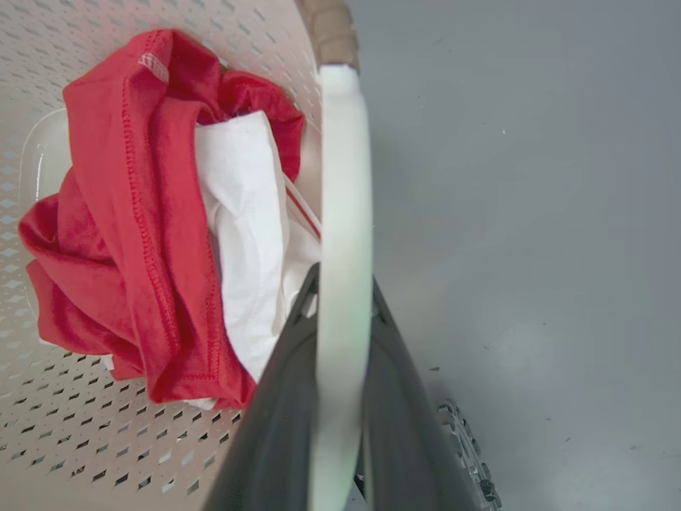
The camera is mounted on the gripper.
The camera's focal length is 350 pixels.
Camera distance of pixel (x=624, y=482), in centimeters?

Around 22.5cm.

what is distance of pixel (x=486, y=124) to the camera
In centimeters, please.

Close to 23.4cm.

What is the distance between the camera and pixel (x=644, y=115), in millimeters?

Its depth is about 213mm.

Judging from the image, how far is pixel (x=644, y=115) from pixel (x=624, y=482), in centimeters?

Roughly 23.7cm.

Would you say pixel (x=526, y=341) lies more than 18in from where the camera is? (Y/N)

N

